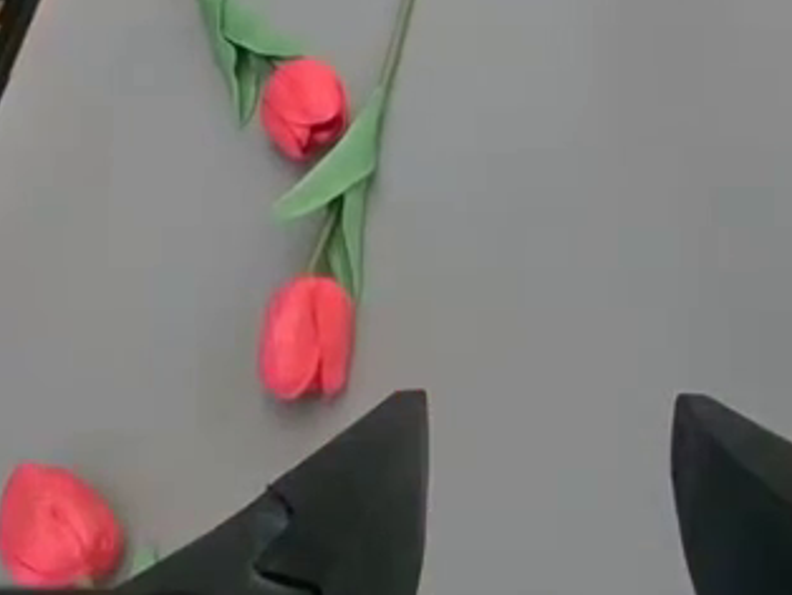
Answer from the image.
The physical width of the red tulip bloom seen at (306, 351) comes out to thirty-one millimetres.
From the viewpoint of this photo, the red tulip bloom seen at (306, 351) is two hundred seventy-nine millimetres away.
